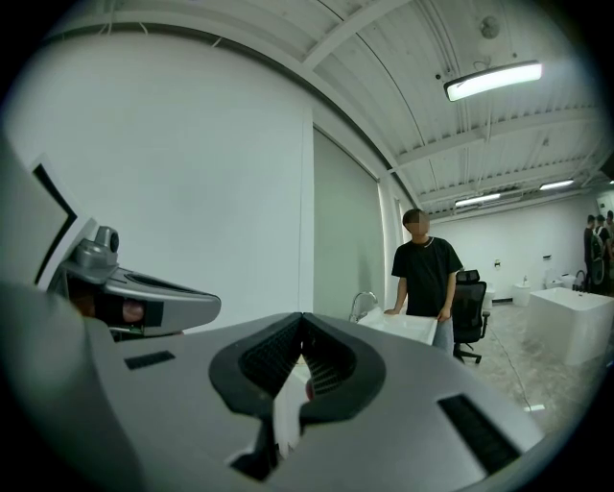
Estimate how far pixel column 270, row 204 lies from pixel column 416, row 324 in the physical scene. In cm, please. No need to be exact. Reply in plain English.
The vector from pixel column 416, row 324 to pixel column 270, row 204 has a length of 116 centimeters.
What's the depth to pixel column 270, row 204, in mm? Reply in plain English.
The distance from the camera to pixel column 270, row 204 is 621 millimeters.
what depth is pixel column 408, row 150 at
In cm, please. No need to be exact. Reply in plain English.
The range from the camera to pixel column 408, row 150 is 167 centimeters.
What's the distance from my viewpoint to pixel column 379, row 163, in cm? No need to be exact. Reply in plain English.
The distance between the lens and pixel column 379, row 163 is 178 centimeters.
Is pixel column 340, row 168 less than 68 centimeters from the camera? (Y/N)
N
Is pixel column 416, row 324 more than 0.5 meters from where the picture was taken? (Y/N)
Y
